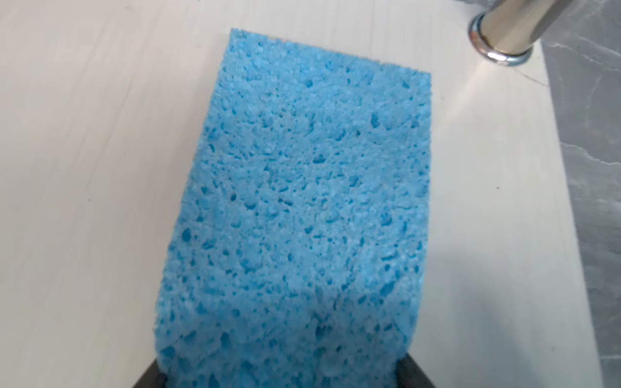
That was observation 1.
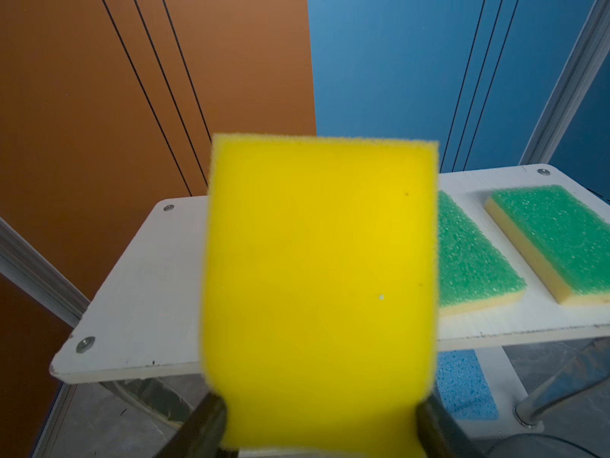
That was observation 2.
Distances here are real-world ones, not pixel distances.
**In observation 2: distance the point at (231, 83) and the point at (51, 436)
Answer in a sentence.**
Measured in 3D, the distance from the point at (231, 83) to the point at (51, 436) is 66.1 cm.

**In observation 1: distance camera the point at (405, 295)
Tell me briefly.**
The depth at the point at (405, 295) is 9.8 cm.

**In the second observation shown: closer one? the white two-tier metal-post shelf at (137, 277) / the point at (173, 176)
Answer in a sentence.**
Between the white two-tier metal-post shelf at (137, 277) and the point at (173, 176), the one that comes first in depth is the white two-tier metal-post shelf at (137, 277).

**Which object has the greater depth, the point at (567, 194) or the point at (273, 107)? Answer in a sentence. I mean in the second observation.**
Between the point at (567, 194) and the point at (273, 107), the object deeper in the scene is the point at (273, 107).

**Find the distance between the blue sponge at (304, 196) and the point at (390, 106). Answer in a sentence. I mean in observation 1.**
Measured in 3D, the distance from the blue sponge at (304, 196) to the point at (390, 106) is 4.4 cm.

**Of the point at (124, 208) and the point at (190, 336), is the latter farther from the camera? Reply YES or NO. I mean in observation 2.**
NO.

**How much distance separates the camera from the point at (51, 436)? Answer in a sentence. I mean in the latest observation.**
The photo places the point at (51, 436) at a depth of 48.7 cm.

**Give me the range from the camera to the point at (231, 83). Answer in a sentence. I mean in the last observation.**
Looking through the camera, the point at (231, 83) is about 43.7 cm away.

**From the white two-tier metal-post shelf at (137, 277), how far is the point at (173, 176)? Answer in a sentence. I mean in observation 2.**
A string stretched from the white two-tier metal-post shelf at (137, 277) to the point at (173, 176) would measure 31.6 cm.

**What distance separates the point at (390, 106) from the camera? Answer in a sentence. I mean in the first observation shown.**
Along the camera's viewing axis, the point at (390, 106) is 11.8 cm out.

